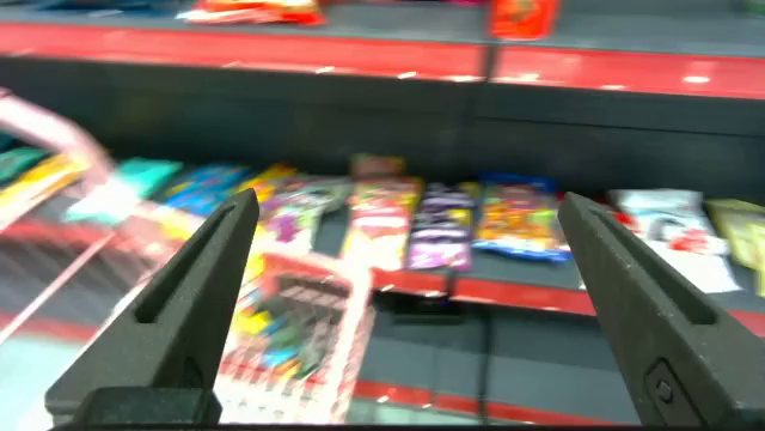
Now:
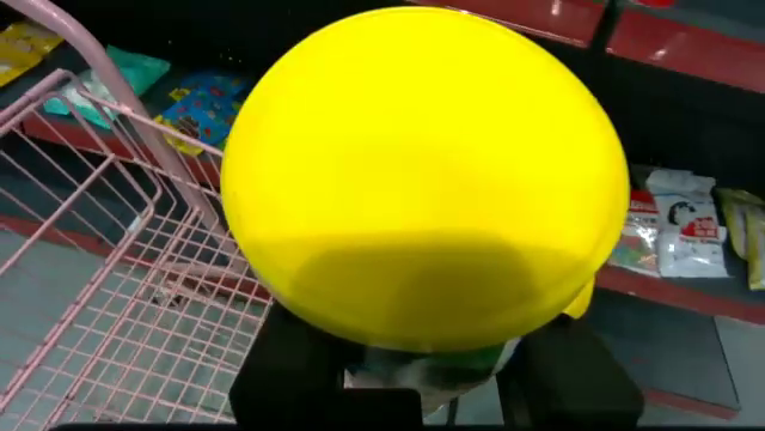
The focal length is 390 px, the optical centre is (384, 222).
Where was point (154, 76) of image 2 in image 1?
[161, 176]
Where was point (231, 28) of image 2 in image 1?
[221, 127]
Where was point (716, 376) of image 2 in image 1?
out of view
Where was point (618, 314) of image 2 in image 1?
hidden
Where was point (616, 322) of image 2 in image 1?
hidden
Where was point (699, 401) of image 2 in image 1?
out of view
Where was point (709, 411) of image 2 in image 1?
out of view
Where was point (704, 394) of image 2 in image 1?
out of view
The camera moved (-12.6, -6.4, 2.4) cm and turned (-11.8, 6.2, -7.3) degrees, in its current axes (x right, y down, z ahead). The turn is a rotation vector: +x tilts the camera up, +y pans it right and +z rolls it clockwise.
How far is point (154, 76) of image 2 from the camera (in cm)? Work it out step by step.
Match in image 1: (161, 176)
Lens distortion: small
With the camera's turn undone = (161, 176) rotated by (11.8, -6.2, 7.3) degrees = (100, 49)
Disparity in x = 100 - 154 = -54 px
Pixels from centre = 100 - 384 = -284 px
Depth = (focal length × move right - pixels from centre × move ahead) / disparity = (390 × (-12.6) - (-284) × 2.4) / (-54) = (-4914 - (-681.6)) / (-54) = -4232.4 / (-54) = 78.4 cm
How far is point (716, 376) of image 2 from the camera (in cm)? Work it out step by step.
Match in image 1: out of view, so can't triangulate
Estimated depth ≈ 111.4 cm
